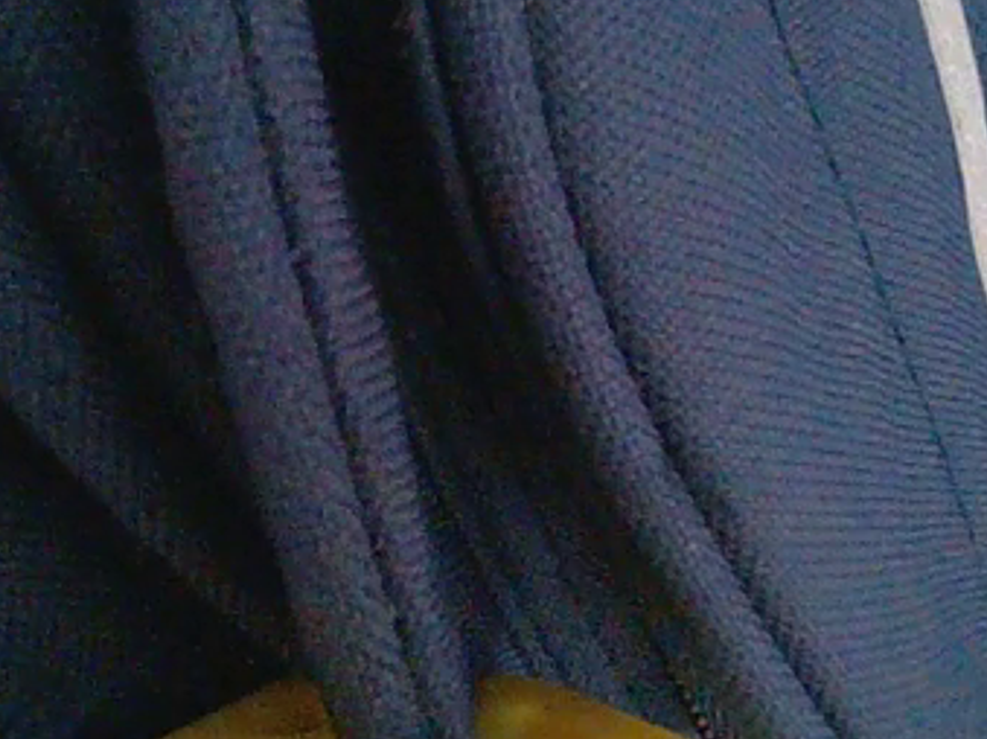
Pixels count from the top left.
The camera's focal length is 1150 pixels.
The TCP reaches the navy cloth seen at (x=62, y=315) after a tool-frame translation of 26 millimetres left, 37 millimetres up and 1 millimetre forward.
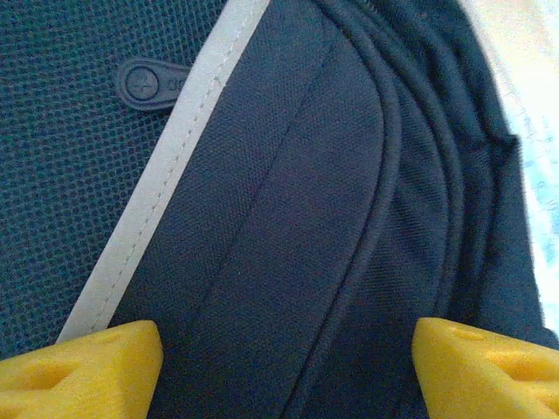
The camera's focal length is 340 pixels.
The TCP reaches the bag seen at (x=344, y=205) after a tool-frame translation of 18 millimetres right, 27 millimetres up and 27 millimetres forward.
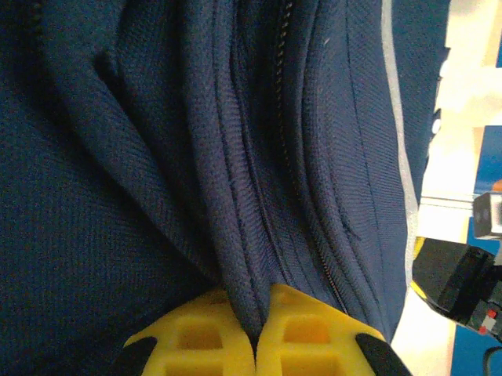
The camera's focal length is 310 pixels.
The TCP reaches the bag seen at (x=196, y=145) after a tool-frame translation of 14 millimetres left, 51 millimetres up and 3 millimetres back.
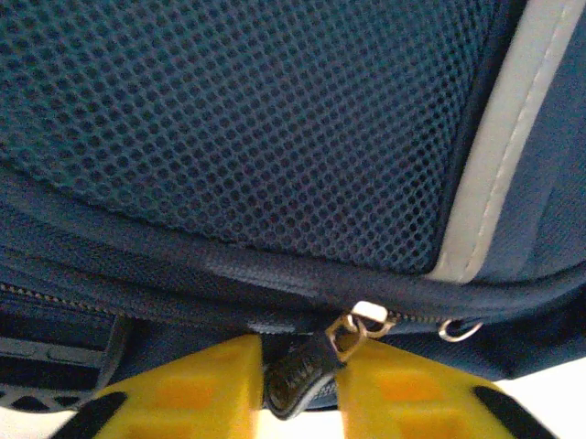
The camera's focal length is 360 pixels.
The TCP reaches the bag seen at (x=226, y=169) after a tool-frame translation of 16 millimetres left, 48 millimetres up and 6 millimetres forward.
